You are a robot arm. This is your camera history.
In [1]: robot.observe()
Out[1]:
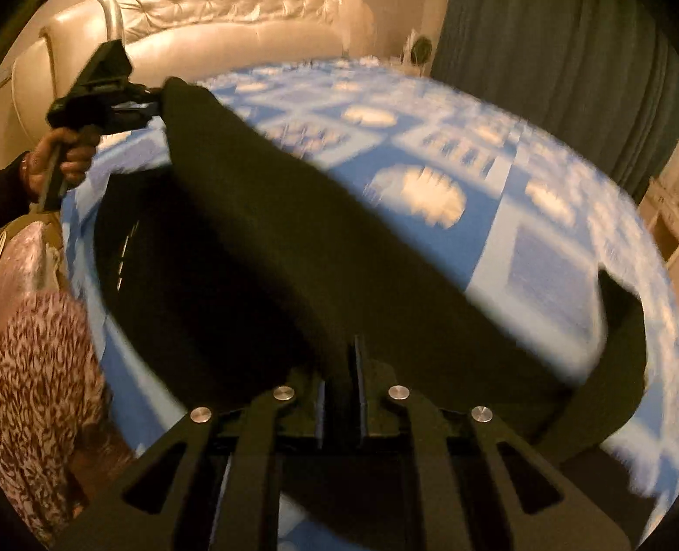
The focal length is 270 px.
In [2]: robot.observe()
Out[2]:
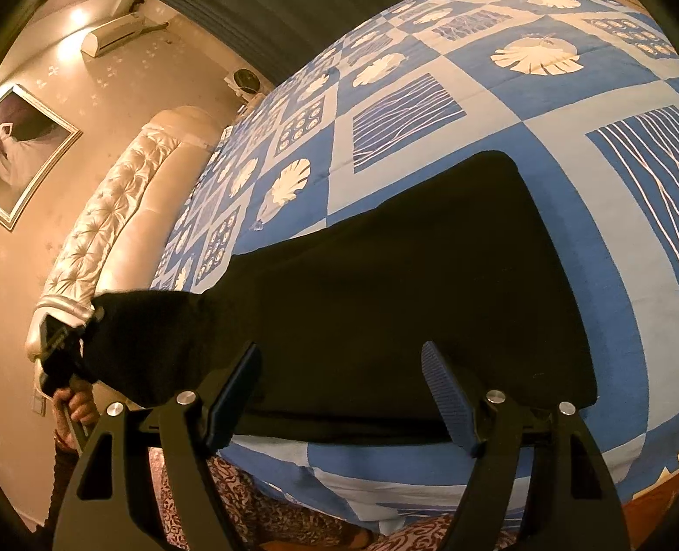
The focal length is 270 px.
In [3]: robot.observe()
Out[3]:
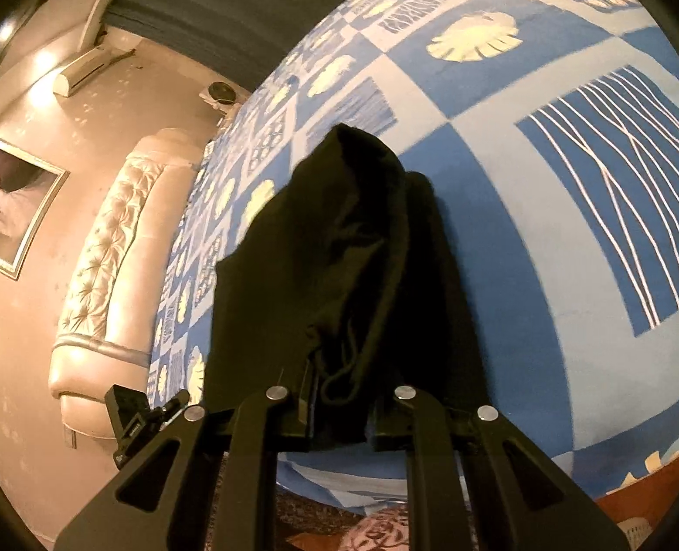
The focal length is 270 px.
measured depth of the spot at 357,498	19.6cm
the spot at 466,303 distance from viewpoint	13.9cm
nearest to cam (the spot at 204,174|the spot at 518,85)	The spot at 518,85
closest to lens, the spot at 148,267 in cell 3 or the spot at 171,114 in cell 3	The spot at 148,267 in cell 3
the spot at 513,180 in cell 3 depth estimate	13.9cm
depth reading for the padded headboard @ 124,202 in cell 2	108.1cm
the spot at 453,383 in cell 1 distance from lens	16.3cm
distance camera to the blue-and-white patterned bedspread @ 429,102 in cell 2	26.6cm
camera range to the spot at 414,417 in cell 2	12.9cm
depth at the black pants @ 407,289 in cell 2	16.7cm
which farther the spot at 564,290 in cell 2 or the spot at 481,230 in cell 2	The spot at 481,230 in cell 2
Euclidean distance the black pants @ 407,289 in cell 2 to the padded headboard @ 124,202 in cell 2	158.6cm
